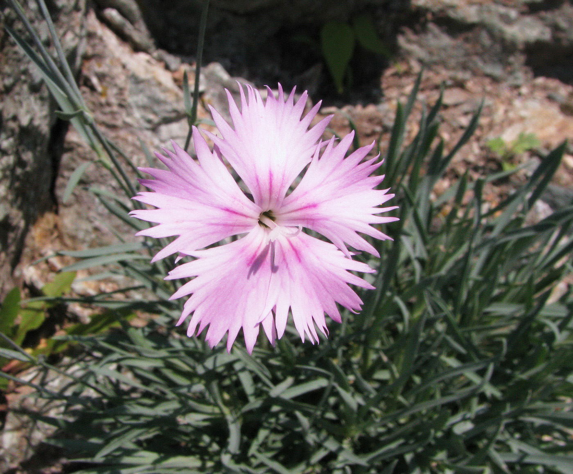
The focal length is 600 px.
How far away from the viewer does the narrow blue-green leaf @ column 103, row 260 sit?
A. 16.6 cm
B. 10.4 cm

B

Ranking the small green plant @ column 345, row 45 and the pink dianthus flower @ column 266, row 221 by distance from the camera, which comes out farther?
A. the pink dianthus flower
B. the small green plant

B

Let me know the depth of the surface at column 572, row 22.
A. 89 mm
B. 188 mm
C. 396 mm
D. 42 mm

B

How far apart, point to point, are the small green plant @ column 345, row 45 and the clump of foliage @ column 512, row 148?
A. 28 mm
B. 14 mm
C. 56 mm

C

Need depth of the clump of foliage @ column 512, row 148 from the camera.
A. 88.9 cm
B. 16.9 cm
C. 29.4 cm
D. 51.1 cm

B

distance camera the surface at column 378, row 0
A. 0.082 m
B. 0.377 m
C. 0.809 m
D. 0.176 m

D

